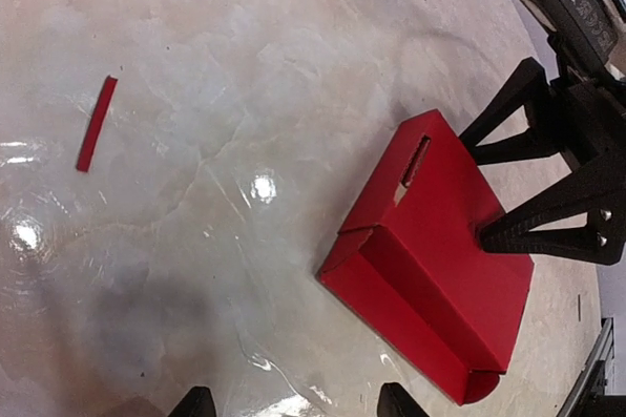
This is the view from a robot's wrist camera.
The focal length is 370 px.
Between saying the red box at (x=408, y=265) is on the photo's right and saying it is on the photo's left, which is accurate, the first or the second?
the first
Would turning the camera right swing it away from or toward the red box at (x=408, y=265)?
toward
